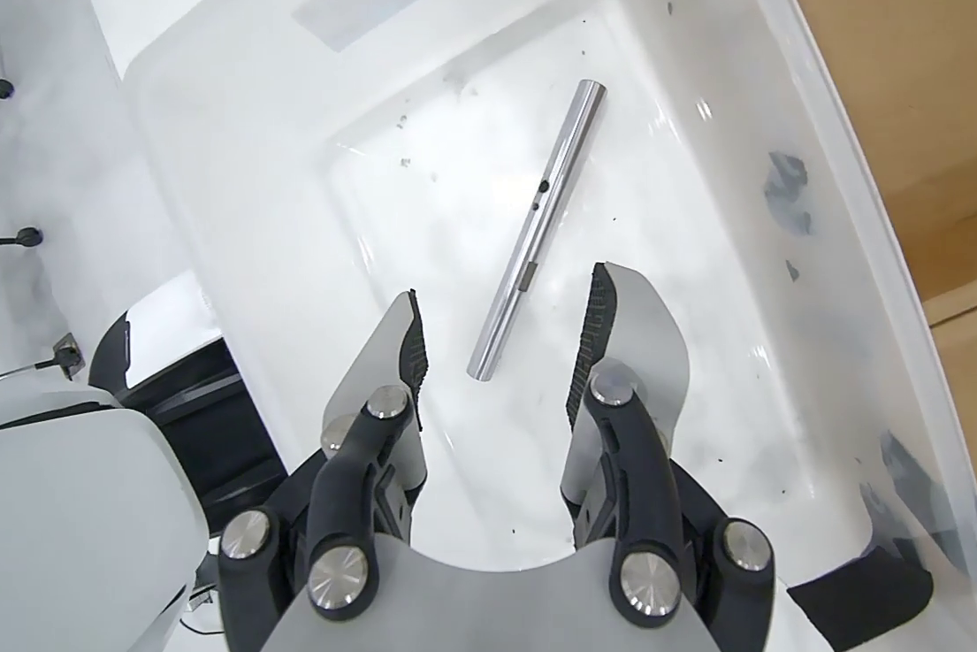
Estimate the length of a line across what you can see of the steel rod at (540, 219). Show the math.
Physical size ≈ 16.1 cm
Edges: (477, 379), (594, 82)
Size in pixels = sqrt((594 - 477)^2 + (379 - 82)^2) = 319 px
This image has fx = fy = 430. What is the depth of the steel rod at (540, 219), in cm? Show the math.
Depth = focal length * physical size / size in pixels = 430 * 16.1 / 319 = 21.7 cm
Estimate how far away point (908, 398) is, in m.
0.110
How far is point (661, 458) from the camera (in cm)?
7.3
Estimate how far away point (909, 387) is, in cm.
10.7
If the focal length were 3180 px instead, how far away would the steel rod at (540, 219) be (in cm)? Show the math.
Depth = focal length * physical size / size in pixels = 3180 * 16.1 / 319 = 160.5 cm
